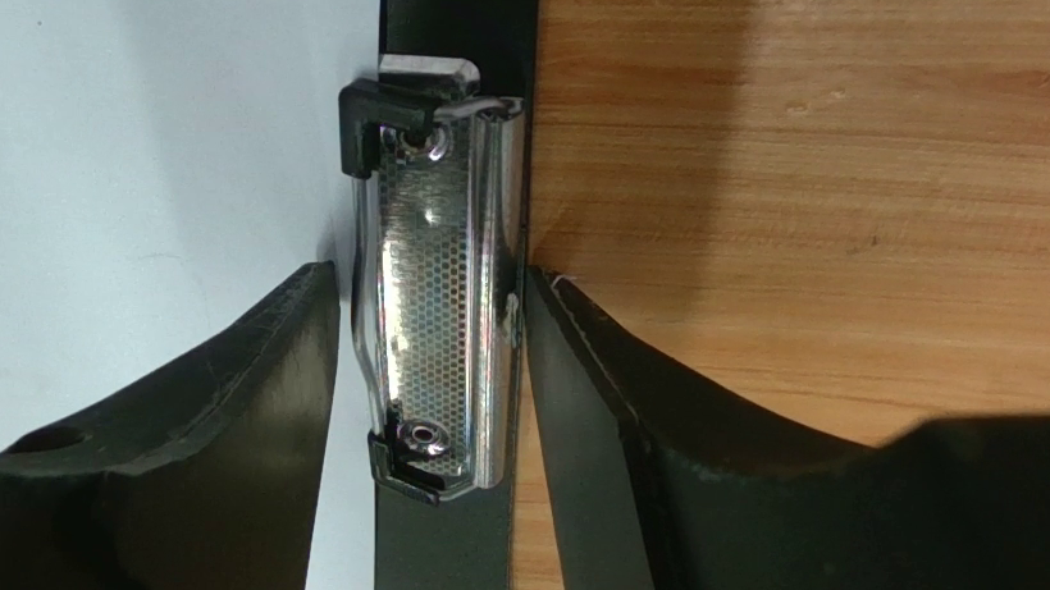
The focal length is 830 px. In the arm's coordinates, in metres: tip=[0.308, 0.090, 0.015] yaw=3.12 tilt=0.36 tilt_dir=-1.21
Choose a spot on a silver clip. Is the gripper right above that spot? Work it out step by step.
Silver clip: pixel (439, 289)
Going straight down, the gripper lands at: (436, 285)
Gap right in the picture ~ 0.001 m
Gap up in the picture ~ 0.002 m
Picture right, in the arm's axes = (cos(yaw), sin(yaw)) = (cos(3.12), sin(3.12)) = (-1.000, 0.022)
Picture up, in the arm's axes = (-sin(yaw), cos(yaw)) = (-0.022, -1.000)
Move = gap right * picture right + gap up * picture up = 0.001 * (-1.000, 0.022) + 0.002 * (-0.022, -1.000) = (-0.001, -0.002) m
Target = tip + move = (0.308, 0.090) + (-0.001, -0.002) = (0.307, 0.088) m
Distance to move = sqrt((-0.001)**2 + (-0.002)**2) = 0.002 m
Lined up (within 0.02 m)? 0.002 < 0.02, so yes
